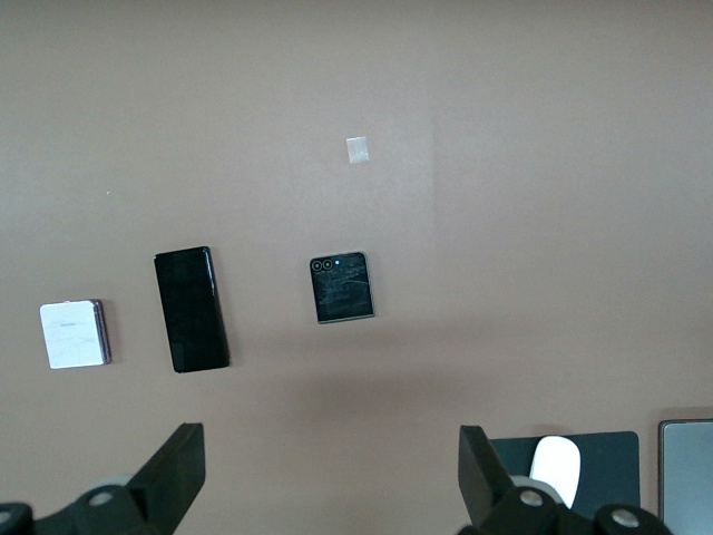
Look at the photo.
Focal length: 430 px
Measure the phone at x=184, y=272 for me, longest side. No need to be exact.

around 157 mm

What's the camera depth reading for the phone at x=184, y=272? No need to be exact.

around 550 mm

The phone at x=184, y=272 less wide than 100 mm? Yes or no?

yes

